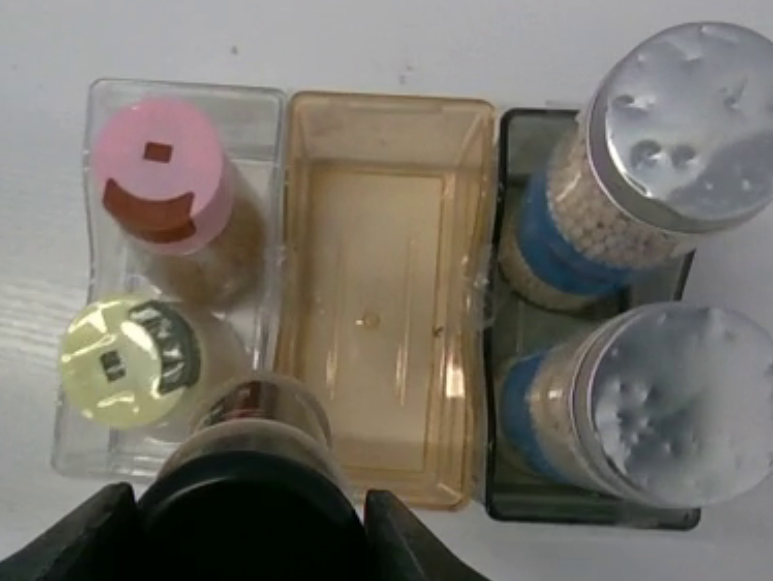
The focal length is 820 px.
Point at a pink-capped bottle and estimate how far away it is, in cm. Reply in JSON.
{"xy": [170, 187], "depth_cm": 27.3}
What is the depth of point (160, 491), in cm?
12.8
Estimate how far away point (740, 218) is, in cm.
22.2
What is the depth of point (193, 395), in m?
0.281
